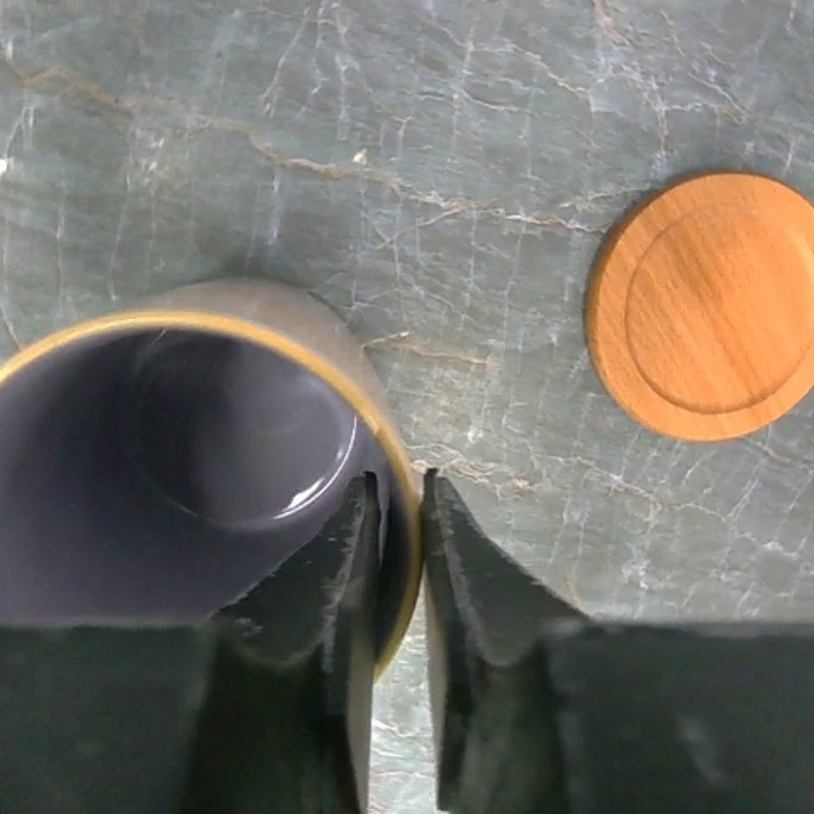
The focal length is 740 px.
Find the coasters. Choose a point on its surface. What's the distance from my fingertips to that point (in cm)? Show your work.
Where the fingertips would meet: pixel (402, 492), depth ≈ 15.0 cm
Coasters: pixel (716, 304), depth ≈ 24.3 cm
Forward = object depth - fingertip depth = 24.3 - 15.0 = 9.3 cm
Right of the fingertips ≈ 10.3 cm
Down from the fingertips ≈ -5.2 cm
Distance = √(forward² + right² + down²) = √(9.3² + 10.3² + (-5.2)²) = 14.8 cm
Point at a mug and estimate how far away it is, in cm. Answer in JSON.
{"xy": [204, 424], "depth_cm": 22.3}
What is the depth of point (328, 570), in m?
0.095
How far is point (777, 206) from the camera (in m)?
0.237
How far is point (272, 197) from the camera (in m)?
0.225
